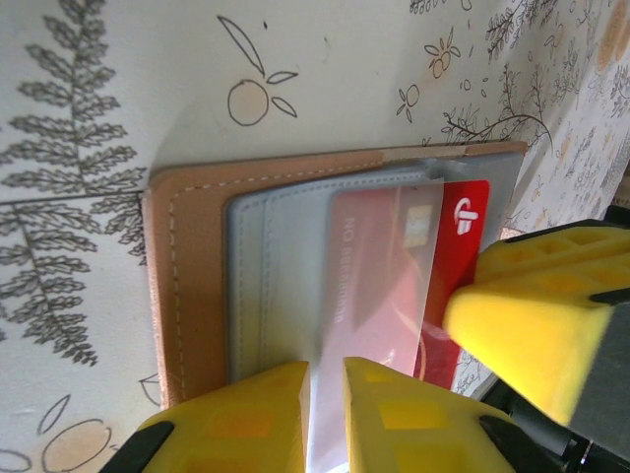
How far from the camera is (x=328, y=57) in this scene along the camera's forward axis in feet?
0.250

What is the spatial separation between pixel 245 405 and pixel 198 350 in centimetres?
1.4

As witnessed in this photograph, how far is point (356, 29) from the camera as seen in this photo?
0.079m

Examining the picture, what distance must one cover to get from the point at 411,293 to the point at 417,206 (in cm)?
2.6

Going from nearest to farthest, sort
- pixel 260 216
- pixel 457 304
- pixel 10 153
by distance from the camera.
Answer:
pixel 10 153 < pixel 260 216 < pixel 457 304

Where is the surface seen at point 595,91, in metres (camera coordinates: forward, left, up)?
(0.240, -0.175, 0.092)

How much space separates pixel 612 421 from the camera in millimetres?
98

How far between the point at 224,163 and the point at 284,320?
0.119 ft

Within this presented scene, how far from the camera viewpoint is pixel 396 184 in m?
0.092

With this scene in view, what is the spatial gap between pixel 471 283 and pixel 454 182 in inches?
1.36

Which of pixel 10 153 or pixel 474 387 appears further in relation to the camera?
pixel 474 387

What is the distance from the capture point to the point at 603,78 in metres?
0.245

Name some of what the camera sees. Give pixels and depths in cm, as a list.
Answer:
- open card holder (188, 297): 6.8 cm

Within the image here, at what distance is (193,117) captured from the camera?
0.061m

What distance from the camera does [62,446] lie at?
64 mm

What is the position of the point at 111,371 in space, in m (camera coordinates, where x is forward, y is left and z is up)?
(0.066, 0.036, -0.023)

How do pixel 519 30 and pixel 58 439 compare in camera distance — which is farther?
pixel 519 30

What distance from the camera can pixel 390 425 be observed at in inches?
2.81
